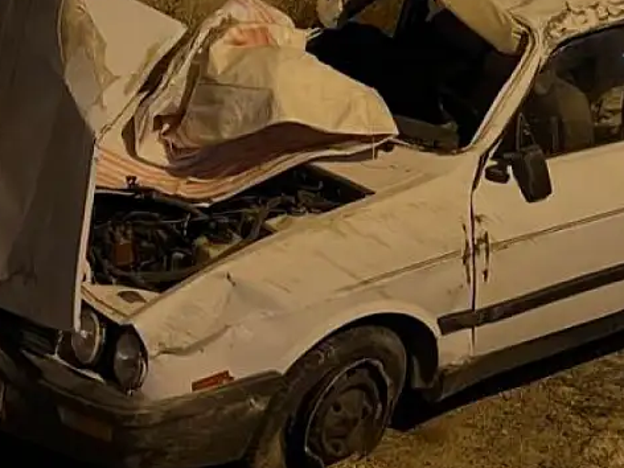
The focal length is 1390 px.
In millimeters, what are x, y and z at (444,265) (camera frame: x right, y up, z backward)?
(434, -102, -4545)

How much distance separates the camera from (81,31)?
4133mm

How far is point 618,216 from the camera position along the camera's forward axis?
4999 millimetres

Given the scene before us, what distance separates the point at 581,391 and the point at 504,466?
717 mm

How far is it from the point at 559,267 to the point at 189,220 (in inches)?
51.4

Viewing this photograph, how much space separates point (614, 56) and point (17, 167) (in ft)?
7.35

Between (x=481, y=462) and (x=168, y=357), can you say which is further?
(x=481, y=462)

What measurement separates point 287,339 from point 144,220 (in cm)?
78

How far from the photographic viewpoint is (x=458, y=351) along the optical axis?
186 inches

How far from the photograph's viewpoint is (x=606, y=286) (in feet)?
16.7

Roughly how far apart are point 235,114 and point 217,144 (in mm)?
154

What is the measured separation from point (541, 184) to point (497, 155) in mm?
180

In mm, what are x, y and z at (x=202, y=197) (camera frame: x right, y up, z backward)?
(-364, 123, -4735)

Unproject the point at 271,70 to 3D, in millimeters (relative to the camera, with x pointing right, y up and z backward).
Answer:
(-134, 545, -4667)

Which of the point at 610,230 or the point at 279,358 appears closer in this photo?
the point at 279,358

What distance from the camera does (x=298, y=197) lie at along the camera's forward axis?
4710mm

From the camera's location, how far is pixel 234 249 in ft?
14.1

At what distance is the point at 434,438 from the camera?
499 cm

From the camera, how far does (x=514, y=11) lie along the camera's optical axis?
16.6ft

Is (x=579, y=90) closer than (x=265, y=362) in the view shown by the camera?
No

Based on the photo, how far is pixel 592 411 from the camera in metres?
5.18
